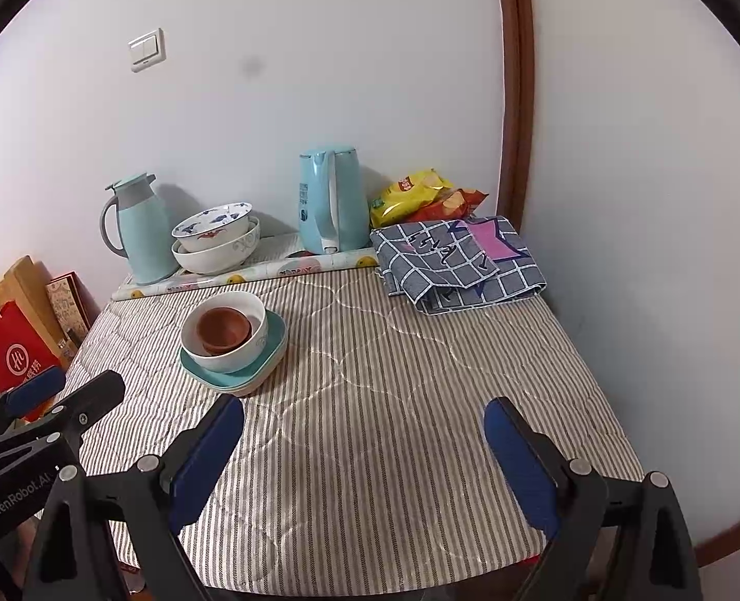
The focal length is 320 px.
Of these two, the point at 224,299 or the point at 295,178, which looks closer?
the point at 224,299

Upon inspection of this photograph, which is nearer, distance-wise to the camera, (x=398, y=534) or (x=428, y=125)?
(x=398, y=534)

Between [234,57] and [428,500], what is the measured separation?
818mm

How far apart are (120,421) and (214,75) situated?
2.226 ft

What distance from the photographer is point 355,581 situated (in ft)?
0.675

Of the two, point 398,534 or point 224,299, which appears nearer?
point 398,534

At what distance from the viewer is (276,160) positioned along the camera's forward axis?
0.634 meters

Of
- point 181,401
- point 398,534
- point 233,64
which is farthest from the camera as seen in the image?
point 233,64

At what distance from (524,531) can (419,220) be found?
55.8 centimetres

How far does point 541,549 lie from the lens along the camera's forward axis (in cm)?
20.8

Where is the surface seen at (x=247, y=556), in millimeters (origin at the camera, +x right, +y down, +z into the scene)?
(-119, 251, 219)

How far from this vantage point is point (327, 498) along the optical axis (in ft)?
0.906

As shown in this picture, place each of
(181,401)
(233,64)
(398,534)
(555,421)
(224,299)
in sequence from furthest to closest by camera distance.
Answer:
1. (233,64)
2. (224,299)
3. (181,401)
4. (555,421)
5. (398,534)

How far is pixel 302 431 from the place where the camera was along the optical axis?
1.103 ft

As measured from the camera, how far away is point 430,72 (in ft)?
1.816

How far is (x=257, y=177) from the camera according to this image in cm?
65.0

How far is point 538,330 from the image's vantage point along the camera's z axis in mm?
445

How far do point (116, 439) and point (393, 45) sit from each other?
861mm

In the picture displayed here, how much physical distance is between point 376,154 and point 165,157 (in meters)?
0.495

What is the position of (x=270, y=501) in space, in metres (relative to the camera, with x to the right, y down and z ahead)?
(-0.103, 0.207, 0.270)

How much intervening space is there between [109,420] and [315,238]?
487mm

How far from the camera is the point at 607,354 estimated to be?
1.503ft

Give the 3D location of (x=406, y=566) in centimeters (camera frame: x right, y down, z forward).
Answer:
(3.5, 24.5, 21.7)
